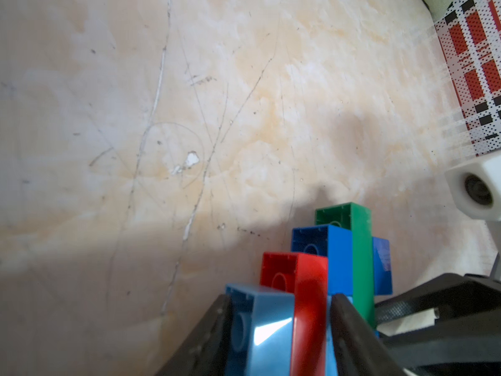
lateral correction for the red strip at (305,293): 1 cm right
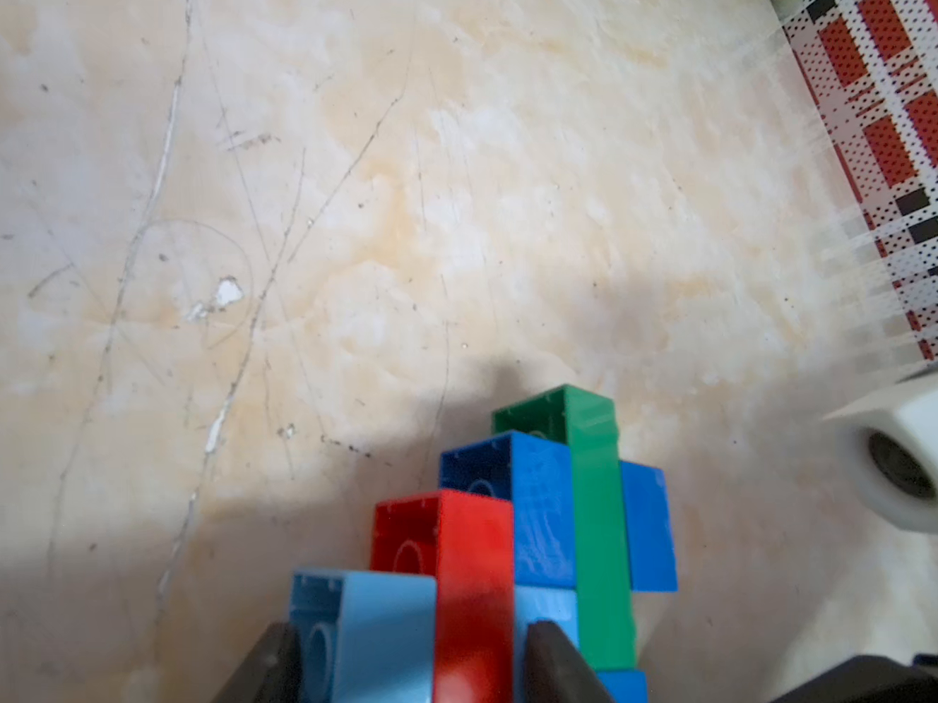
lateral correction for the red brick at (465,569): 1 cm right
